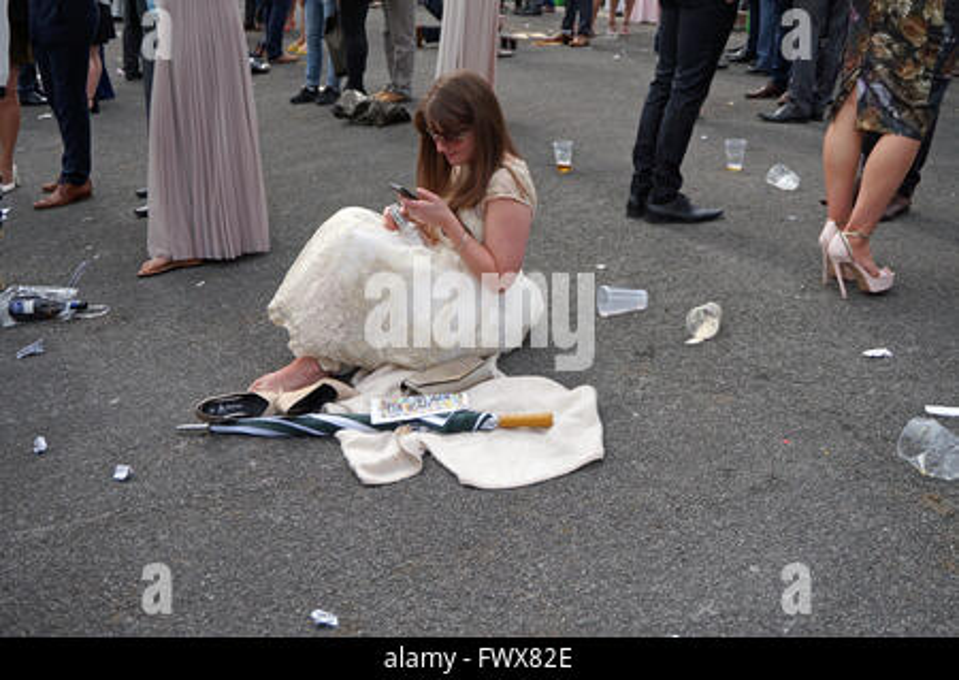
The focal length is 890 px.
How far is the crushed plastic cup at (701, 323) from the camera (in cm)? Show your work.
Edge pixels: (704, 303), (704, 342)
Real size ≈ 15.2 cm
Size in pixels = 342 - 303 = 39 px
Distance from the camera = focal length * real size / size in pixels = 890 * 15.2 / 39 = 346.9 cm
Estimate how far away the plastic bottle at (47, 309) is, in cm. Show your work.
Edge pixels: (7, 309), (88, 309)
Real size ≈ 33.9 cm
Size in pixels = 88 - 7 = 81 px
Distance from the camera = focal length * real size / size in pixels = 890 * 33.9 / 81 = 372.5 cm
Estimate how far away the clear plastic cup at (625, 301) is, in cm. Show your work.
Edge pixels: (596, 301), (648, 301)
Real size ≈ 21.8 cm
Size in pixels = 648 - 596 = 52 px
Distance from the camera = focal length * real size / size in pixels = 890 * 21.8 / 52 = 373.1 cm
